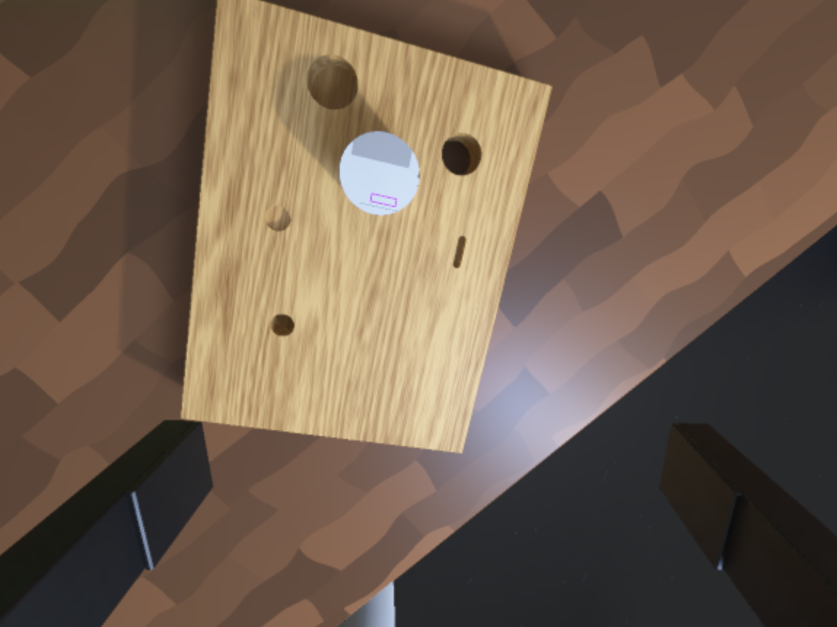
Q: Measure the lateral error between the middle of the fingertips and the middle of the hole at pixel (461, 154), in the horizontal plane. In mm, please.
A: Around 83mm
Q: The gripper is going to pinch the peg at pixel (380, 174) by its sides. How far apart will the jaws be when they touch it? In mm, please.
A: Around 35mm
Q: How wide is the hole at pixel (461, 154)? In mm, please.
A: Around 21mm
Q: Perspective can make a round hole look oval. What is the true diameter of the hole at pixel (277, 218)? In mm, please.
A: Around 12mm
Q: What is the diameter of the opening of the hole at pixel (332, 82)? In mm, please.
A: Around 23mm
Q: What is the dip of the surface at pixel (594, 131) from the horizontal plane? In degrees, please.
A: Around 0 deg
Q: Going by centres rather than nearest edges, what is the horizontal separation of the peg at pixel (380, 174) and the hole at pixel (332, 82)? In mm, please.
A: Around 47mm
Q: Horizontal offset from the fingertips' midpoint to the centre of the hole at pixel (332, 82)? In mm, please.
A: Around 112mm
